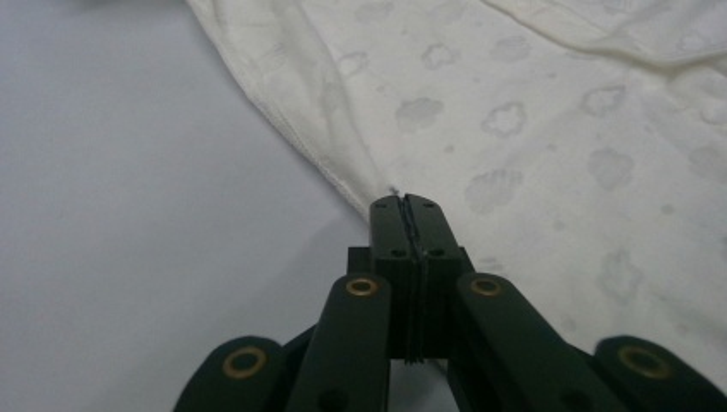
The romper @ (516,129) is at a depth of 14.7 centimeters.
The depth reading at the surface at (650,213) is 11.6 centimeters.
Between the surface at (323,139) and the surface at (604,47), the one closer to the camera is the surface at (323,139).
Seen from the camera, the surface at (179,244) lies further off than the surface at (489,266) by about 2.2 centimeters.
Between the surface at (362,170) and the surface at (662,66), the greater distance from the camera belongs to the surface at (662,66).
